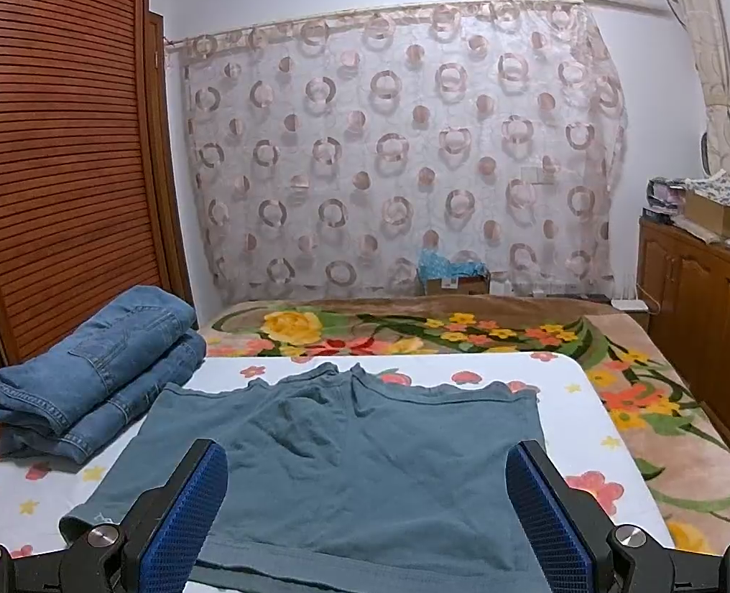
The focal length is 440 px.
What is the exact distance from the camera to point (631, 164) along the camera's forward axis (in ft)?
6.131

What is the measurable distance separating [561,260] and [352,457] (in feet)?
6.474

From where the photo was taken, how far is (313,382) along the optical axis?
0.501m

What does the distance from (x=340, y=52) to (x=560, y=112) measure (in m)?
1.090

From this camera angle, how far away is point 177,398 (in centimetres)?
49.5

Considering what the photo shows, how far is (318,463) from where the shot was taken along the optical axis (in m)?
0.373

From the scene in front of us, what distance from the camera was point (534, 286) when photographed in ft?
6.953

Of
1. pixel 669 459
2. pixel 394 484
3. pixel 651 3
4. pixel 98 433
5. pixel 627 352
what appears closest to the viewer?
pixel 394 484

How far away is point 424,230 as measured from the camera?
216.3 centimetres

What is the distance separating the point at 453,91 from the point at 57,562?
7.211 ft

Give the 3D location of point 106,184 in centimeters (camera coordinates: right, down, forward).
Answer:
(-75.3, -34.0, 112.5)

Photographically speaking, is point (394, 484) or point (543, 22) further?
point (543, 22)

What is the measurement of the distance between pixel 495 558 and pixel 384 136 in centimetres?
204.9

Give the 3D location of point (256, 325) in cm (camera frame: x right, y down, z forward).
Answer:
(-35.9, 9.4, 145.5)

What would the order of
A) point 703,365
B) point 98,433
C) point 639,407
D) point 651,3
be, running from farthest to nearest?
point 651,3 > point 703,365 > point 639,407 > point 98,433

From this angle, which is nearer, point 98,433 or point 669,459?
point 98,433

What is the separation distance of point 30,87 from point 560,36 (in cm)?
213.4

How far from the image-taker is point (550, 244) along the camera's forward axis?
2.044 meters

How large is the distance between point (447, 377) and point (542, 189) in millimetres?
1760

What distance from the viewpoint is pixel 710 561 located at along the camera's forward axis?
0.185 ft

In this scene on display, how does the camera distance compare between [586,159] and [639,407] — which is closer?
[639,407]

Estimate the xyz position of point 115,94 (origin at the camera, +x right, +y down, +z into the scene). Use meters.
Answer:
(-0.762, -0.636, 1.118)

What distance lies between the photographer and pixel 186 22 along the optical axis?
2033mm
